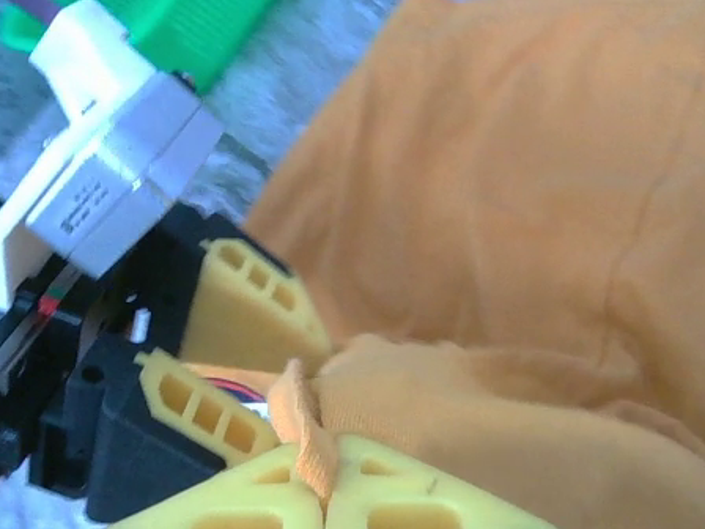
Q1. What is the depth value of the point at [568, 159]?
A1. 35.3 centimetres.

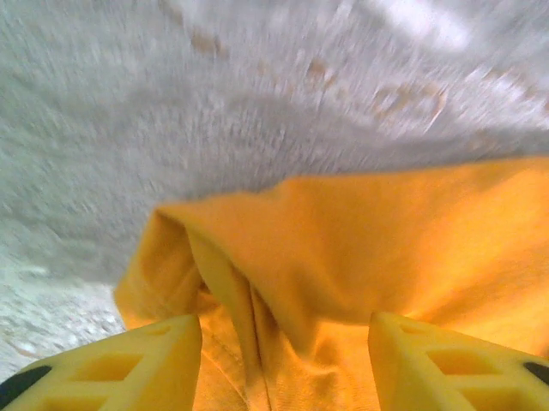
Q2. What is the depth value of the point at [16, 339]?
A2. 11.6 centimetres.

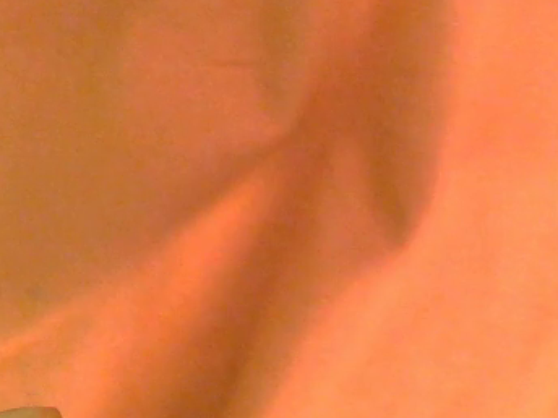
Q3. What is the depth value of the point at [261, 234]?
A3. 14.6 centimetres.

